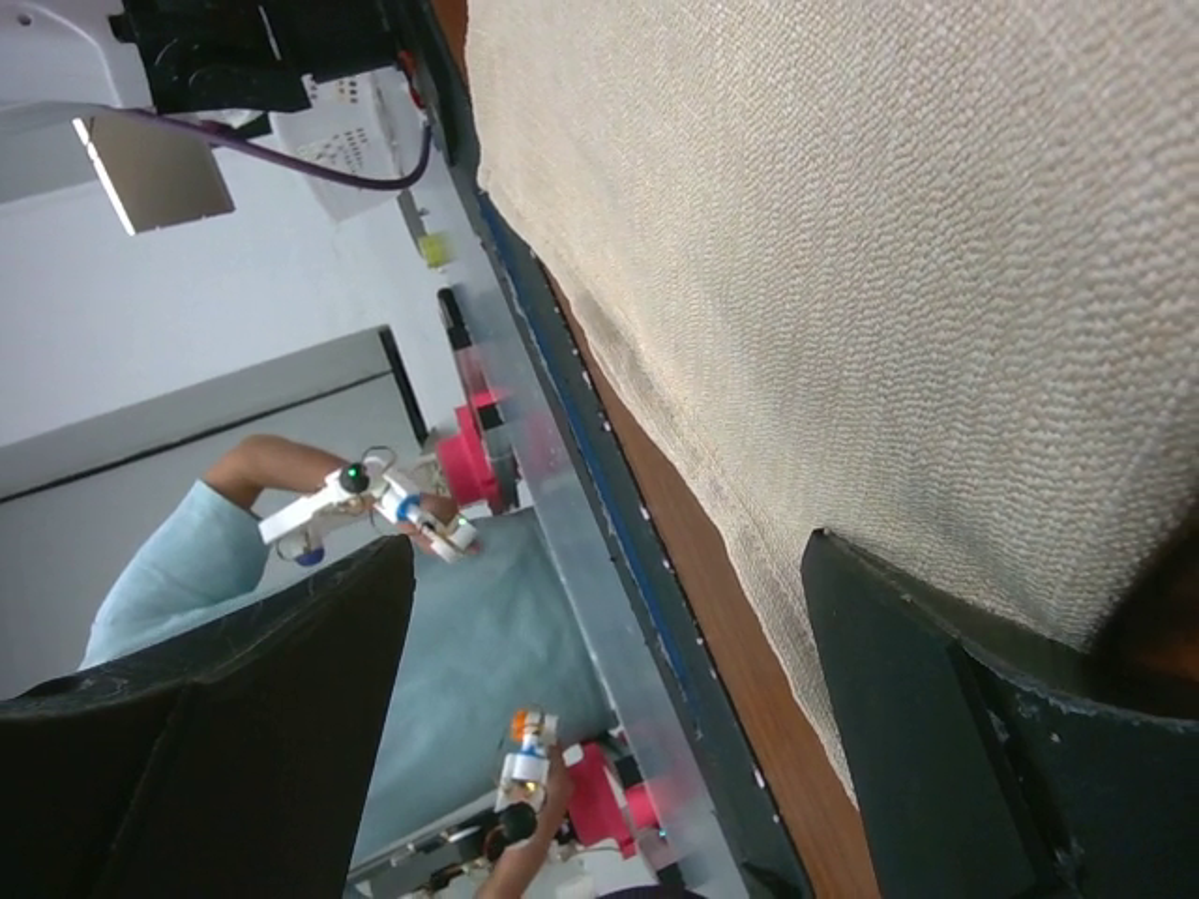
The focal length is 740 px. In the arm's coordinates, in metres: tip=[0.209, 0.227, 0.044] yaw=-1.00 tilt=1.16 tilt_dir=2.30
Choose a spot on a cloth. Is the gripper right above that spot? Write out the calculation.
Cloth: pixel (868, 248)
Spot straight below the gripper: (772, 482)
Offset right in the picture: about 0.002 m
Offset up in the picture: about 0.068 m
Picture right, in the arm's axes = (cos(yaw), sin(yaw)) = (cos(-1.00), sin(-1.00)) = (0.540, -0.841)
Picture up, in the arm's axes = (-sin(yaw), cos(yaw)) = (0.841, 0.540)
Move = offset right * picture right + offset up * picture up = 0.002 * (0.540, -0.841) + 0.068 * (0.841, 0.540) = (0.058, 0.035) m
New position = tip + move = (0.209, 0.227) + (0.058, 0.035) = (0.267, 0.262) m
Length of the move = sqrt(0.058^2 + 0.035^2) = 0.068 m
Lined up (within 0.02 m)? 0.068 >= 0.02, so no
